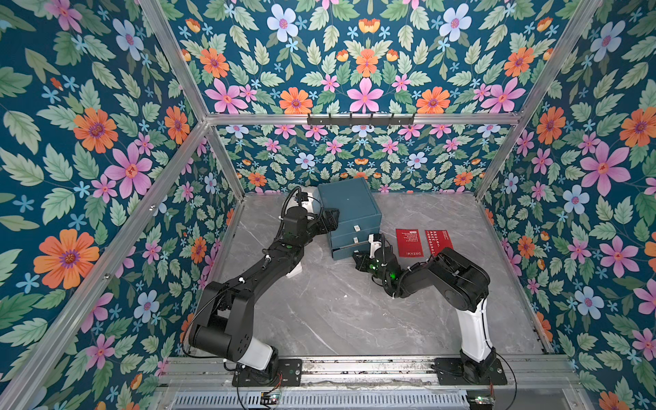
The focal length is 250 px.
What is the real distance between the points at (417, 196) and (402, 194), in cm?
7.2
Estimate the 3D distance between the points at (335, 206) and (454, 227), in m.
0.570
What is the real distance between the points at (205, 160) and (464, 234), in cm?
111.2
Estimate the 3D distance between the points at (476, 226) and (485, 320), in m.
0.594
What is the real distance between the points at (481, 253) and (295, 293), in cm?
75.6
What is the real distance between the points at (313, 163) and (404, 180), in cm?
43.6
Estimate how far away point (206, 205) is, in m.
1.003
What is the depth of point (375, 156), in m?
1.102
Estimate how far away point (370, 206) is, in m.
0.886
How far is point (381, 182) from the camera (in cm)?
121.4
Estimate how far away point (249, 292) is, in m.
0.473
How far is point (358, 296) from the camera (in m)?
0.906
